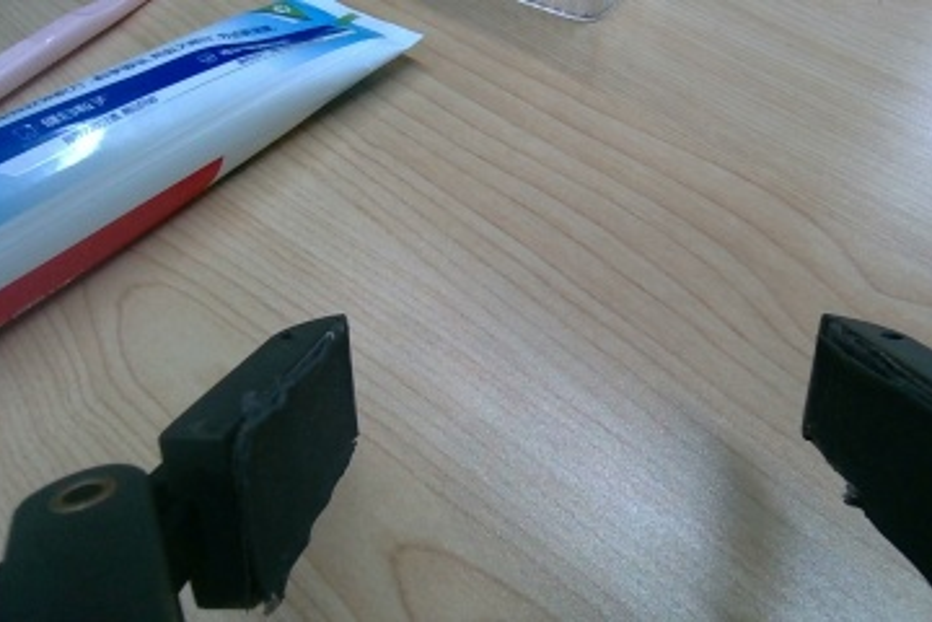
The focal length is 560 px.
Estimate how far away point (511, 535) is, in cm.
11.2
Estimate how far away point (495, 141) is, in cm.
17.3
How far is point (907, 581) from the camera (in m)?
0.106
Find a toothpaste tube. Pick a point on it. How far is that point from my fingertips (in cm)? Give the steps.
Where the fingertips would meet: at (574, 343), depth ≈ 11.2 cm
Toothpaste tube: at (151, 117), depth ≈ 14.2 cm
Forward = object depth - fingertip depth = 14.2 - 11.2 = 3.0 cm
Right of the fingertips ≈ -10.5 cm
Down from the fingertips ≈ -5.5 cm
Straight-line distance = √(forward² + right² + down²) = √(3.0² + (-10.5)² + (-5.5)²) = 12.2 cm
